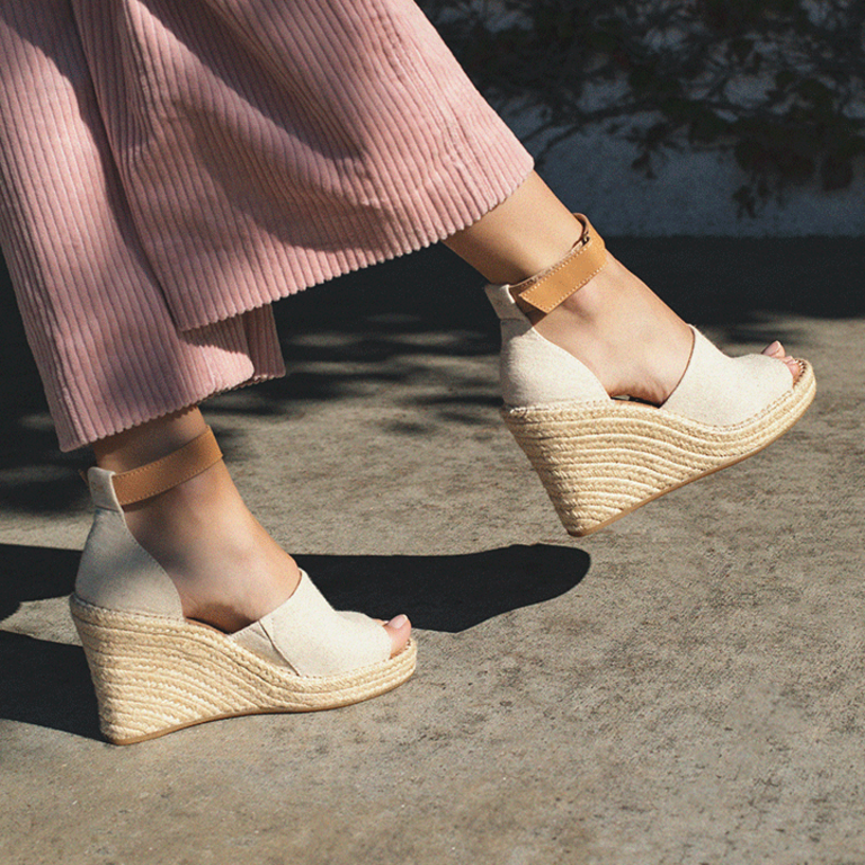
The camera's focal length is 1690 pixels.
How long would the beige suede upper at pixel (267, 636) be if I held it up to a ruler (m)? 0.221 meters
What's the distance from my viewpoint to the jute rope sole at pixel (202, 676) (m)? 1.169 meters
